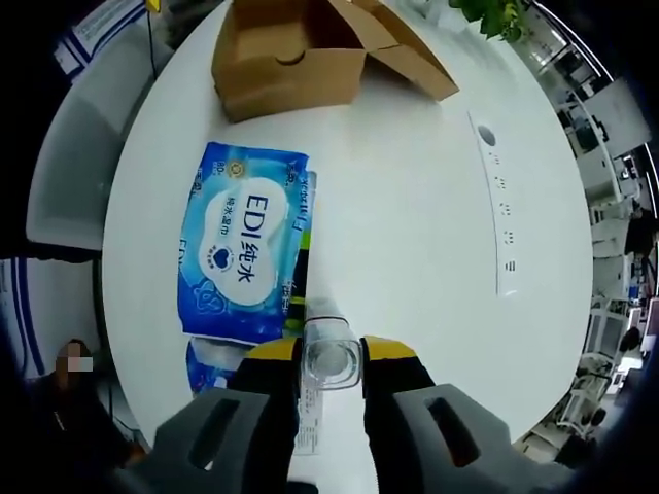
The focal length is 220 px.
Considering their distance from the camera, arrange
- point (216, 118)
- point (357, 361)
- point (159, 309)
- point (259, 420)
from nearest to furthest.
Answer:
1. point (259, 420)
2. point (357, 361)
3. point (159, 309)
4. point (216, 118)

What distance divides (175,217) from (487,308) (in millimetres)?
404

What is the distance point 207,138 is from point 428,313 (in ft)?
1.101

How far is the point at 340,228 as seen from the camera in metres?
0.217

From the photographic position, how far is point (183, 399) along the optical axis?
0.176 m

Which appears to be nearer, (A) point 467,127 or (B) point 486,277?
(B) point 486,277

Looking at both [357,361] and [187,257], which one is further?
[187,257]

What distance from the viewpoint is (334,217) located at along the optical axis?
21.8cm

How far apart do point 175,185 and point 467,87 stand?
508 millimetres

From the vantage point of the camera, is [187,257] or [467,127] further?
[467,127]

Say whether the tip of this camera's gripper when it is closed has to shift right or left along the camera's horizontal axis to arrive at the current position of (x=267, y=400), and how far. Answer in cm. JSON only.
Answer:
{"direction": "left", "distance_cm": 3.2}

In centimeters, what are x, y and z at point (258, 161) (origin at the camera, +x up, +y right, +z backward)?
(7.3, -6.4, -17.6)

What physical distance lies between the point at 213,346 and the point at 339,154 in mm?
231

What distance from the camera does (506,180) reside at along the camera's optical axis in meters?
0.250

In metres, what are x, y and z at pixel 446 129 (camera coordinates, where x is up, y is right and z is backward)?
(0.164, 0.165, -0.248)

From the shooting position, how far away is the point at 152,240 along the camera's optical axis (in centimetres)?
19.7

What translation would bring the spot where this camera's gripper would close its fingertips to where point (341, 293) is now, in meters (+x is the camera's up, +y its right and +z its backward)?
(0.006, -0.001, -0.083)

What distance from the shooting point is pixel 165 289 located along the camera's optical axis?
0.192 metres

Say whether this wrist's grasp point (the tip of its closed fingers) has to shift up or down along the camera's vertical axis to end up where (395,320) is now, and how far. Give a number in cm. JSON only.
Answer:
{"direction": "down", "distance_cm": 2.6}

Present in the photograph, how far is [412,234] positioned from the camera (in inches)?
8.81

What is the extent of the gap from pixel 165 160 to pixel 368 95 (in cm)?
28.5

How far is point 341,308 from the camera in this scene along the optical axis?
209 millimetres

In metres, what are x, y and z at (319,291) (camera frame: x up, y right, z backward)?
(-0.047, -0.011, -0.209)

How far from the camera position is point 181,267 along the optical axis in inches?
6.33

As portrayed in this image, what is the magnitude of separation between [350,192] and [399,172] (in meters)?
0.064

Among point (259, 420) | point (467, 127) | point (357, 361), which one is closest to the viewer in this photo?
point (259, 420)

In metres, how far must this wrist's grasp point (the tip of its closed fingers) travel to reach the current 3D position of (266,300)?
0.079
